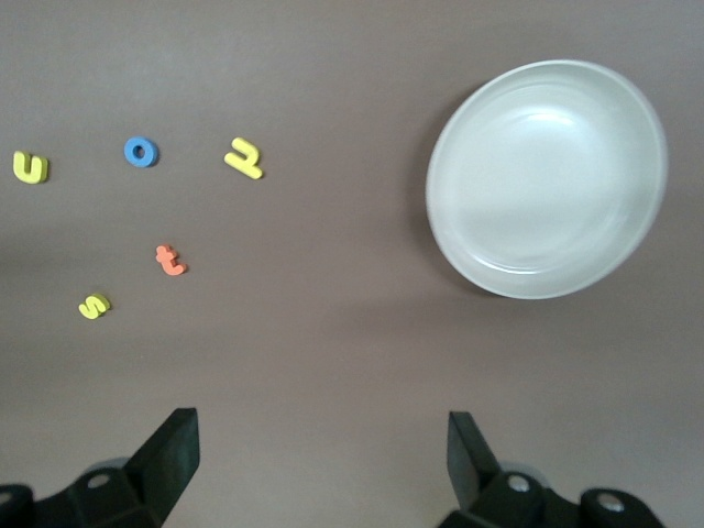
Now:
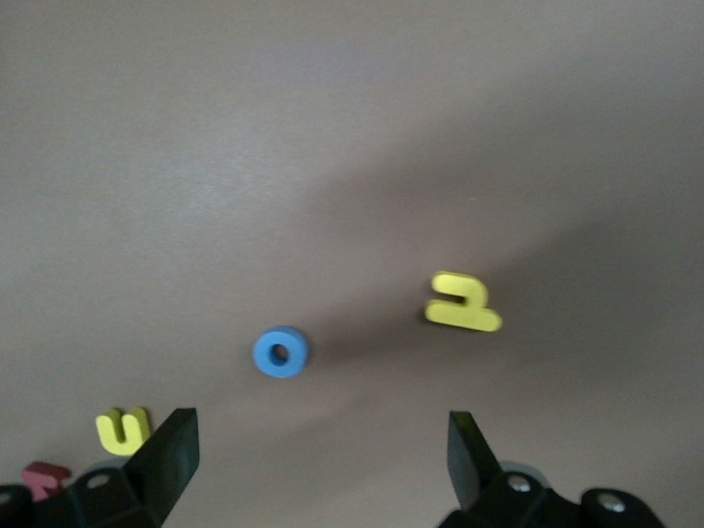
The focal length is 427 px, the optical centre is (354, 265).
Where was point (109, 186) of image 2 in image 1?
[65, 18]
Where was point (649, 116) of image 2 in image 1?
[359, 97]
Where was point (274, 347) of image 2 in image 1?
[137, 147]
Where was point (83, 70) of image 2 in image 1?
out of view
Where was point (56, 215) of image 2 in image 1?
[25, 21]
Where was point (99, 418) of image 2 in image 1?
[17, 153]
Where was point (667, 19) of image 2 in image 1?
[377, 53]
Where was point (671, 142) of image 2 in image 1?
[366, 114]
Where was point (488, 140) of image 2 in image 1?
[281, 78]
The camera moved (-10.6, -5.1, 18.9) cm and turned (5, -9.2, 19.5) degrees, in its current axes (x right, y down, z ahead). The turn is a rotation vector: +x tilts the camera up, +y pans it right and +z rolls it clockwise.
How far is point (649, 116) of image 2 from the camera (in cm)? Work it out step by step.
In image 1: (359, 97)
Lens distortion: small
Corrected for the turn = (359, 97) rotated by (-5, 9.2, -19.5) degrees = (377, 134)
Parallax in x = 377 − 649 = -272 px
Pixels from centre = 377 − 354 = 23 px
Depth = (focal length × move right − pixels from centre × move ahead) ÷ parallax = (427 × (-10.6) − 23 × 18.9) ÷ (-272) = (-4526.2 − 434.7) ÷ (-272) = -4960.9 ÷ (-272) = 18.2 cm
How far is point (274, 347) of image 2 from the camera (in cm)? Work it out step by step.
In image 1: (137, 147)
Lens distortion: small
Corrected for the turn = (137, 147) rotated by (-5, 9.2, -19.5) degrees = (200, 254)
Parallax in y = 254 − 347 = -93 px
Pixels from centre = 254 − 265 = -11 px
Depth = (focal length × move down − pixels from centre × move ahead) ÷ parallax = (427 × (-5.1) − (-11) × 18.9) ÷ (-93) = (-2177.7 − (-207.9)) ÷ (-93) = -1969.8 ÷ (-93) = 21.2 cm
